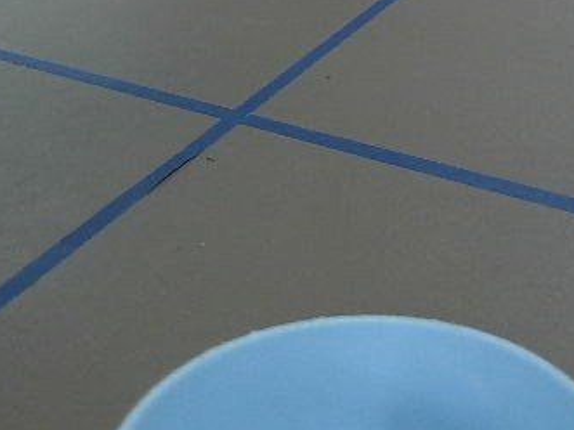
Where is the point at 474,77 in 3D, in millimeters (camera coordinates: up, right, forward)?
(74, 100, 423)

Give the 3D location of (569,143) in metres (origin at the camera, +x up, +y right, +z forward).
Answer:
(0.033, 0.130, 0.365)

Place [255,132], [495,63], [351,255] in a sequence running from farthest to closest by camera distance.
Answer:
[495,63] > [255,132] > [351,255]

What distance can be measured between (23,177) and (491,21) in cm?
28.6

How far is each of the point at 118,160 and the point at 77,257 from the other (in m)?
0.072

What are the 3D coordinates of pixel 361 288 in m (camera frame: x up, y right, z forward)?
(-0.027, 0.027, 0.298)

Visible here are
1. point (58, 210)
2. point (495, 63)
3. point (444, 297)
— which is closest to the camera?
point (444, 297)

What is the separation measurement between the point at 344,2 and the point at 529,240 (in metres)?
0.259

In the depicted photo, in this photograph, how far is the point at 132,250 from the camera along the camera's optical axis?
1.068ft

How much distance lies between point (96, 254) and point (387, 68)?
198 mm

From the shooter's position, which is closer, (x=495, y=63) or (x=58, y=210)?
(x=58, y=210)

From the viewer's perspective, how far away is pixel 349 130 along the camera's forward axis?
1.274 ft

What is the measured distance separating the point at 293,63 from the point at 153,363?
228 mm

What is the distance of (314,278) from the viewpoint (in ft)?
0.997

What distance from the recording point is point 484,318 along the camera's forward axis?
0.922 feet

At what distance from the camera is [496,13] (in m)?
0.486

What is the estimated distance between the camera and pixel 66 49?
0.491 meters

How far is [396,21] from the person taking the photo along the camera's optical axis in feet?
1.601

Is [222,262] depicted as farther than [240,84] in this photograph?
No

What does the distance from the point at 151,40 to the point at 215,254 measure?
218 mm

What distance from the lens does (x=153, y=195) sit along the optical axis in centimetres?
35.6

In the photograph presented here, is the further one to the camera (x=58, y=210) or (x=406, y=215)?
(x=58, y=210)

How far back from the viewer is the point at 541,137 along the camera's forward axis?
369 millimetres
